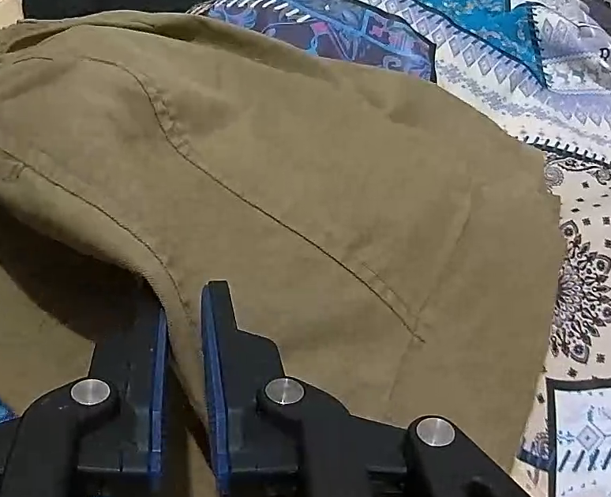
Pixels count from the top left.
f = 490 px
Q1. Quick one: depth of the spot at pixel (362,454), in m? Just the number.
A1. 0.078

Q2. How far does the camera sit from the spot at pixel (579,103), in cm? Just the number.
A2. 43.1

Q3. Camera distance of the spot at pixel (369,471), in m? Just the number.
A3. 0.075

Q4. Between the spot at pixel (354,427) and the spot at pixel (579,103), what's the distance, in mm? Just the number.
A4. 478

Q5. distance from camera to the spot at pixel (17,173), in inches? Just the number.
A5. 4.5

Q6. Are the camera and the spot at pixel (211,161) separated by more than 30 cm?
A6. No.

